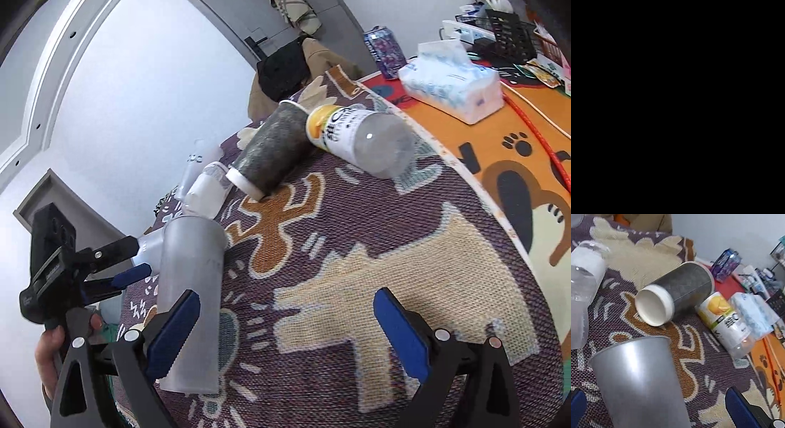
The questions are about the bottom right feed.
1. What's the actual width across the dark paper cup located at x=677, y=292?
6.3 centimeters
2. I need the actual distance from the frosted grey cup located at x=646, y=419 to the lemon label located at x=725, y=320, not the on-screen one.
24.4 centimeters
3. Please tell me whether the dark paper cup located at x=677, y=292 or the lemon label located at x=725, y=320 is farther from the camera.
the lemon label
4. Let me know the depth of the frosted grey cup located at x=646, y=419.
12.4 centimeters
